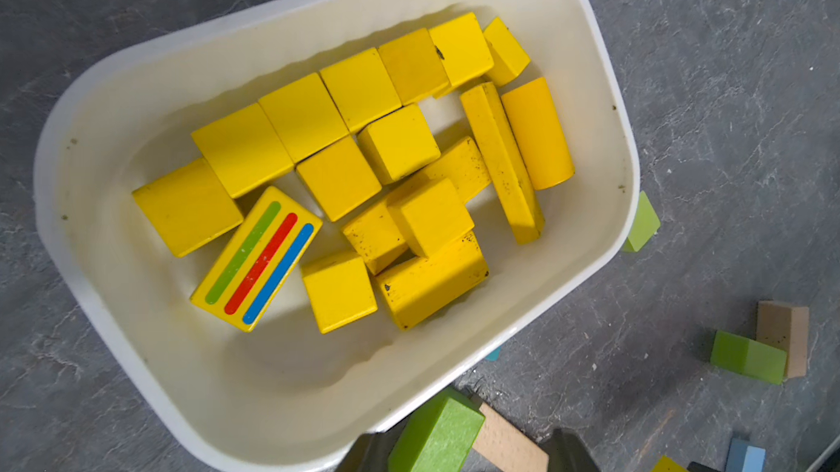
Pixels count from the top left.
Which of the white tub at (266,399) or the green block at (432,447) would need the larger backdrop to be photographed in full?
(1) the white tub
(2) the green block

1

After a quarter turn clockwise of the image, which of the green block at (432,447) or the striped block at (242,283) lies closer to the left edge?
(1) the striped block
(2) the green block

2

If this photo were printed on clear film and viewed from the front, would the green block at (432,447) be on the left or right of the striped block at (242,283)?
(1) right
(2) left

1

Would the green block at (432,447) fit inside a box that only just holds the white tub at (266,399)?
(1) yes
(2) no

1

Does nudging the green block at (432,447) toward the right edge of the picture mean closing in on the striped block at (242,283) sideways?
(1) no
(2) yes

1

